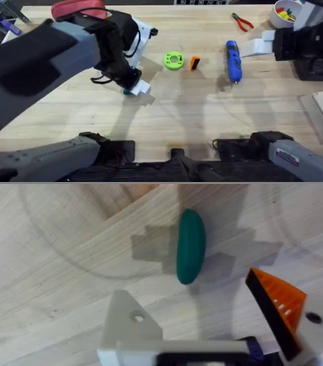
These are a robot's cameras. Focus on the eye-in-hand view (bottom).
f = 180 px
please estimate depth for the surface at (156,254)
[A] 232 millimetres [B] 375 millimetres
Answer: A
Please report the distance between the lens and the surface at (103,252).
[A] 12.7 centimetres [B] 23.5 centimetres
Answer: B
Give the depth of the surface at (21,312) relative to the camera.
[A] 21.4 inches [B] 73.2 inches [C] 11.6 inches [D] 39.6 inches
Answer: C
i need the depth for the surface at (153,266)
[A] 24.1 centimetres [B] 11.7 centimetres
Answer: A
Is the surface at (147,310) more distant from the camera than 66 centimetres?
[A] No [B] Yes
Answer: A
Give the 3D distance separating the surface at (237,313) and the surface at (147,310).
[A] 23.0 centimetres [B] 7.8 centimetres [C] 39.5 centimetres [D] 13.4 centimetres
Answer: D
